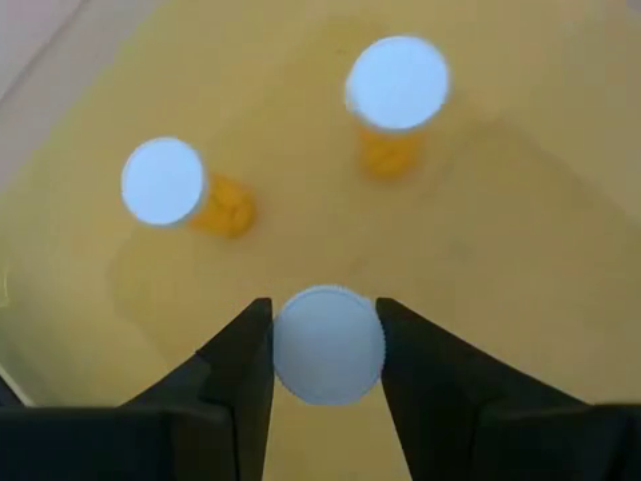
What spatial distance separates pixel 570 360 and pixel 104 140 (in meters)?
0.214

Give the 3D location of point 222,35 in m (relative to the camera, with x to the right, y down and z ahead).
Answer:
(-0.044, -0.091, 0.190)

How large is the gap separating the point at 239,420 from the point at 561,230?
0.153 metres

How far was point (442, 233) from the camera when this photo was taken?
0.575ft

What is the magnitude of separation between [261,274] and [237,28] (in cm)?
10.9

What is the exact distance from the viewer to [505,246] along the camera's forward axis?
173 mm

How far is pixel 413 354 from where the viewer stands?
0.267ft

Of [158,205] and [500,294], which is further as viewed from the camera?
[500,294]

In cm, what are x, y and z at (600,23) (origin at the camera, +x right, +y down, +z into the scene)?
(10.8, -8.4, 17.6)

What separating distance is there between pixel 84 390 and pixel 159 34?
0.542ft

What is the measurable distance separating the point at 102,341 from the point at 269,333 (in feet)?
0.437

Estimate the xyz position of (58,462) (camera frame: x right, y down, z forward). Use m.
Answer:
(-0.022, 0.019, 0.035)

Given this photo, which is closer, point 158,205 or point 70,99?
point 158,205

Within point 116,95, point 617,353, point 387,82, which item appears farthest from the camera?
point 116,95

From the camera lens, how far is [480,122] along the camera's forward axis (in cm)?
17.7

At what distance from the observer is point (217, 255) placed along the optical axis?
183 millimetres

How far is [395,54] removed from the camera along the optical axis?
0.117 meters

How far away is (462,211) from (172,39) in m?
0.148

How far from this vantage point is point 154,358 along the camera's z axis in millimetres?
182

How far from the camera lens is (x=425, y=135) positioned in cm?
17.8

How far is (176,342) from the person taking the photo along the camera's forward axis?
0.182 m

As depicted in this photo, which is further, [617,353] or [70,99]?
[70,99]

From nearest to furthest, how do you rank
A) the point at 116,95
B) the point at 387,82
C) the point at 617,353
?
the point at 387,82, the point at 617,353, the point at 116,95
